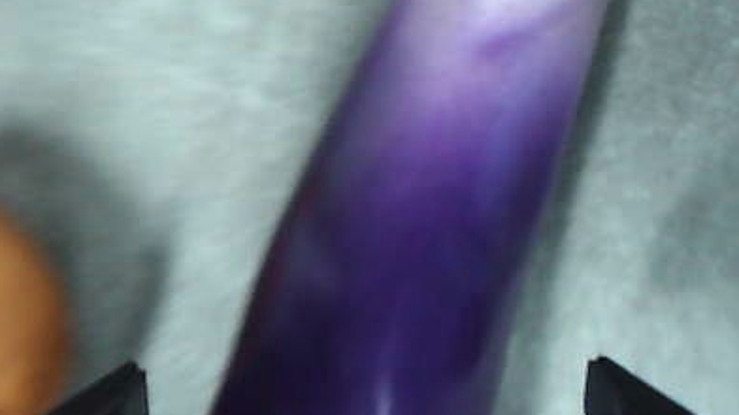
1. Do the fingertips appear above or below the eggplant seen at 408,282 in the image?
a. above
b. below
b
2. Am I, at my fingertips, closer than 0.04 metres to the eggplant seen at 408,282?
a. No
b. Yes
b
